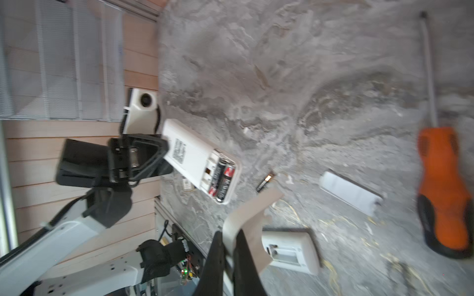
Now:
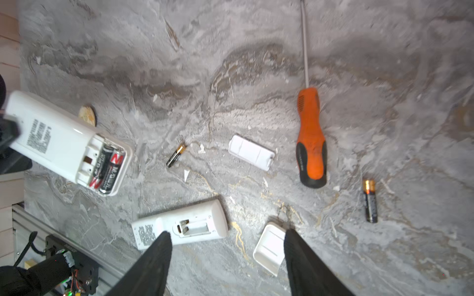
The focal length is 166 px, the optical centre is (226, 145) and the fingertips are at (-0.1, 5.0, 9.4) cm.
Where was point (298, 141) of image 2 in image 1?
[420, 191]
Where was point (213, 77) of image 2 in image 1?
[301, 112]
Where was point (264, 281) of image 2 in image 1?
out of view
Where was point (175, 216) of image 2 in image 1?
[265, 238]
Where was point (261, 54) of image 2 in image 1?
[359, 85]
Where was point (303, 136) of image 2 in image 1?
[427, 188]
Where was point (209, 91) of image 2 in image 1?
[296, 125]
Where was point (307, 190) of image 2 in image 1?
[438, 255]
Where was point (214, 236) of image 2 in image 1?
[304, 270]
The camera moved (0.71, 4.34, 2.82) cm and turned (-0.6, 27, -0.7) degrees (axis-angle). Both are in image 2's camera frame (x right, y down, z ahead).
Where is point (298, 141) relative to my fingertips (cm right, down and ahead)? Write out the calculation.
In image 1: (420, 191)
Lens distortion: small
Without the rotation = (420, 191) rotated by (0.6, -27, 0.7) degrees = (294, 177)
Shift in y = 177 - 141 = 36 px
Pixels from centre = 177 - 145 = 32 px
Depth = (focal length * move down - pixels from centre * move ahead) / shift = (166 * 4.34 - 32 * 2.82) / 36 = (720.44 - 90.24) / 36 = 630.2 / 36 = 17.5 cm
Right of the camera = (x - centre x) * depth / focal length = (298 - 226) * 17.5 / 166 = 7.6 cm
Down from the camera = (y - centre y) * depth / focal length = (141 - 145) * 17.5 / 166 = -0.4 cm
From the fingertips = (right, down, depth) - fingertips = (7.6, -0.4, 17.5) - (-0.1, 5.0, 9.4) = (7.7, -5.4, 8.1) cm
Is that point where the fingertips would close? no
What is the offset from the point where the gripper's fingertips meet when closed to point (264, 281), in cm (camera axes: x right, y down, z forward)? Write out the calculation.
In image 1: out of view, so can't triangulate
Estimated depth: about 22.9 cm
Right of the camera: about 5.4 cm
Down from the camera: about 17.7 cm
From the fingertips = (right, down, depth) - fingertips = (5.4, 17.7, 22.9) - (-0.1, 5.0, 9.4) = (5.5, 12.7, 13.5) cm
Is that point where the fingertips would close? no
